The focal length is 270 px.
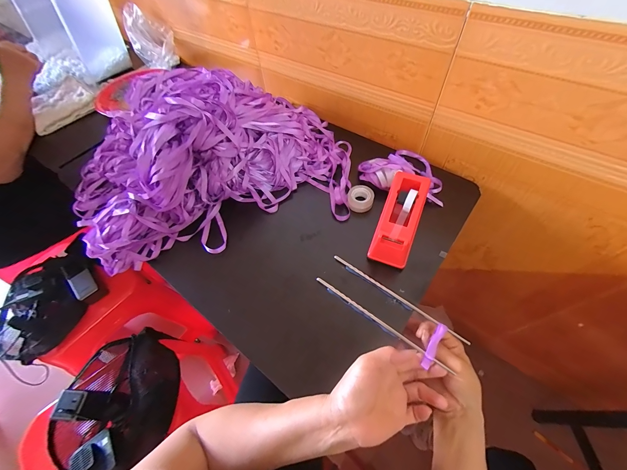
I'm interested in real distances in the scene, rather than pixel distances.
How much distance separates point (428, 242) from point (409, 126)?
263 mm

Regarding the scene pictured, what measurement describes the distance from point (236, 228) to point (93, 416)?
0.48m

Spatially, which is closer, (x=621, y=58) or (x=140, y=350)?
(x=621, y=58)

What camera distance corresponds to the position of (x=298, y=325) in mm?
401

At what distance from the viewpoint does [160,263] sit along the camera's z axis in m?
0.49

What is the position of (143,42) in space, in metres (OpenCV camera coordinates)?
(-0.505, -0.572, 0.789)

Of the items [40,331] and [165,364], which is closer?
[165,364]

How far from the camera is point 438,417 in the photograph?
1.187ft

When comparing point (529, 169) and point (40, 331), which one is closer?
point (529, 169)

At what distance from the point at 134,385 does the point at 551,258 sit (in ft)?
3.17

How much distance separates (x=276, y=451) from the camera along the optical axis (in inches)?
11.97

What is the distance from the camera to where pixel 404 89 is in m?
0.52

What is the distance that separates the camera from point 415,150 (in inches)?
22.75

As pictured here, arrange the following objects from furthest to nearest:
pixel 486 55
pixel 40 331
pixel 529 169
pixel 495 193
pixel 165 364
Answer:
pixel 40 331 → pixel 165 364 → pixel 495 193 → pixel 529 169 → pixel 486 55

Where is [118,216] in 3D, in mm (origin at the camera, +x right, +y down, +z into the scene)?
(-350, -33, 477)

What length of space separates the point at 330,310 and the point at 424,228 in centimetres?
22.9

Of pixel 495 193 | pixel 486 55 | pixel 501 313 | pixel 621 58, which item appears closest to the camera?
pixel 621 58

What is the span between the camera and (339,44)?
519 mm

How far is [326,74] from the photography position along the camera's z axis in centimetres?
59.1

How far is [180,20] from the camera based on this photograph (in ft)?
2.68

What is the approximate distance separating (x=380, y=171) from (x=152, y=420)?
71.9 centimetres

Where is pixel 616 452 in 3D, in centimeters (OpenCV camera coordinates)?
(100.4, 72.0, 87.9)

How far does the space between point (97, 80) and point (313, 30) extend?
800 mm
